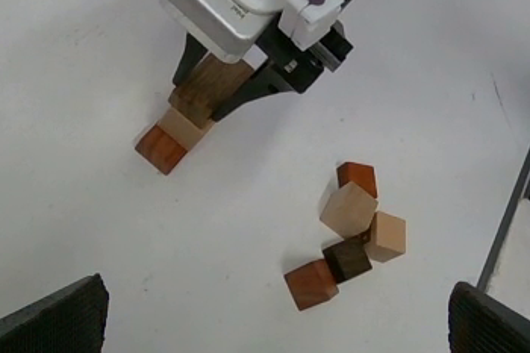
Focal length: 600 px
Input: For a two-finger grasp, how wide is the dark brown block at x=311, y=284 in millimetres? Just the number.
Output: 35
